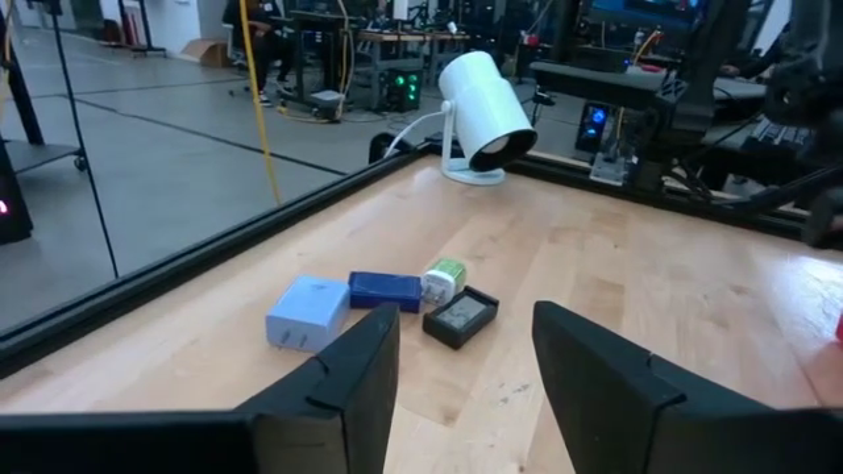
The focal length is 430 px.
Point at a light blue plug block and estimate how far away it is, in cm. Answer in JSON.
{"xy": [306, 317], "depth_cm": 30.1}
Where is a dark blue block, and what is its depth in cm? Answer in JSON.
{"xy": [378, 289], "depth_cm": 36.0}
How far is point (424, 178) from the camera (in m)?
0.66
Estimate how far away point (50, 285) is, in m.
1.60
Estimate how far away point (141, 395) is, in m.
0.26
